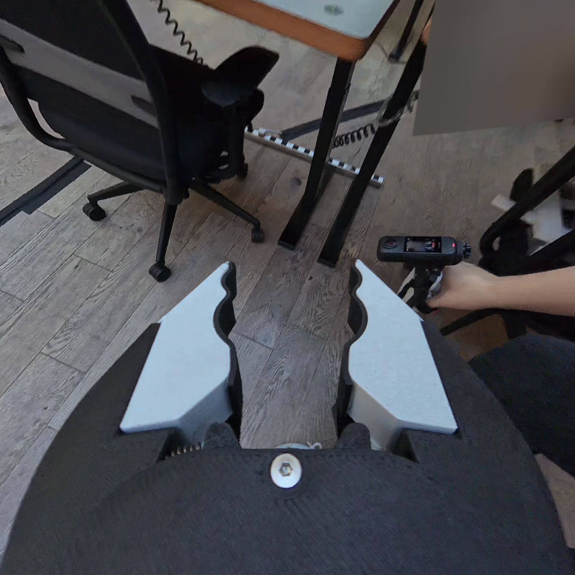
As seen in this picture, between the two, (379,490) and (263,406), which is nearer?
(379,490)

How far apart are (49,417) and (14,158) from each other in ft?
3.658

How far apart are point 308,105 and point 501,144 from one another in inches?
49.87

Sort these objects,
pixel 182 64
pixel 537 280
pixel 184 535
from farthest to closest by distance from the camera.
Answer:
pixel 182 64 > pixel 537 280 > pixel 184 535

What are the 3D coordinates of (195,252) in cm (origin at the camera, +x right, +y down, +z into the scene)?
(-36.8, -14.1, 107.3)

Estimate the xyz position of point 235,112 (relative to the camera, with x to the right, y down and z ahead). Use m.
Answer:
(-0.116, -0.399, 0.604)

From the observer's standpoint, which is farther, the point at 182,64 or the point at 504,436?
the point at 182,64

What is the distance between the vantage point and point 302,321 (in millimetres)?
996

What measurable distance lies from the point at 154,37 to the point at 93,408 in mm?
2439

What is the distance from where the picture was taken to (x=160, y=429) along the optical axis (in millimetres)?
62

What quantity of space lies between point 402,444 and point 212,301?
2.99 inches

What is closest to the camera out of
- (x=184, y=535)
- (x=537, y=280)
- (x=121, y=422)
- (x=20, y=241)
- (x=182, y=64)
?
(x=184, y=535)

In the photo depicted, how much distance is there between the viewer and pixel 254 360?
3.003 ft

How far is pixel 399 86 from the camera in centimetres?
70.6

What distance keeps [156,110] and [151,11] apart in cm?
214.7

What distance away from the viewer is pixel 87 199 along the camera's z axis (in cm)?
112.3

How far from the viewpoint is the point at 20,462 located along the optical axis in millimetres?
736

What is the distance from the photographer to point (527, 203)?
59.6 cm

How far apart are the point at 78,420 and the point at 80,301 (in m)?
1.099

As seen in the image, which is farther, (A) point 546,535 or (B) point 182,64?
(B) point 182,64

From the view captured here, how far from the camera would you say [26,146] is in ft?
3.952

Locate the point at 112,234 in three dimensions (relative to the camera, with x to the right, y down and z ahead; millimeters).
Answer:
(-691, -207, 1063)

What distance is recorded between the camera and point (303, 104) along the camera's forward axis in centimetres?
159.6
